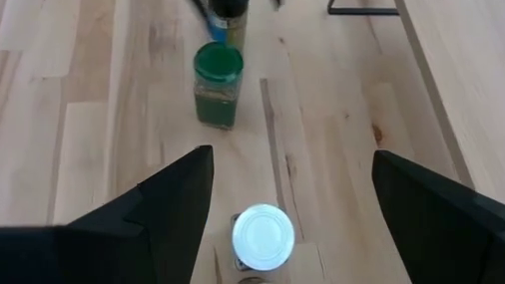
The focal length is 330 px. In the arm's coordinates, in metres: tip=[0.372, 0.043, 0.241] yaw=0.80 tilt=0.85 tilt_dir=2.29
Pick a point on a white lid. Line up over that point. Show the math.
White lid: at (261, 230)
Where the gripper would land: (260, 223)
Error right in the picture ~ 0.002 m
Error up in the picture ~ -0.005 m
Picture right, in the arm's axes = (cos(yaw), sin(yaw)) = (cos(0.80), sin(0.80)) = (0.697, 0.717)
Picture up, in the arm's axes = (-sin(yaw), cos(yaw)) = (-0.717, 0.697)
Move = error right * picture right + error up * picture up = 0.002 * (0.697, 0.717) + (-0.005) * (-0.717, 0.697) = (0.005, -0.002) m
Goal = tip + move = (0.372, 0.043) + (0.005, -0.002) = (0.377, 0.041) m
Distance to move = sqrt(0.005**2 + (-0.002)**2) = 0.005 m
Lined up before moving (within 0.02 m)? 0.005 < 0.02, so yes
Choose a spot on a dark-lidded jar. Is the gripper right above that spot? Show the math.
Dark-lidded jar: at (218, 58)
Where the gripper would land: (260, 223)
Error right in the picture ~ -0.040 m
Error up in the picture ~ 0.138 m
Picture right, in the arm's axes = (cos(yaw), sin(yaw)) = (cos(0.80), sin(0.80)) = (0.697, 0.717)
Picture up, in the arm's axes = (-sin(yaw), cos(yaw)) = (-0.717, 0.697)
Move = error right * picture right + error up * picture up = -0.040 * (0.697, 0.717) + 0.138 * (-0.717, 0.697) = (-0.127, 0.068) m
Goal = tip + move = (0.372, 0.043) + (-0.127, 0.068) = (0.245, 0.111) m
Distance to move = sqrt((-0.127)**2 + 0.068**2) = 0.144 m
Lined up (within 0.02 m)? 0.144 >= 0.02, so no
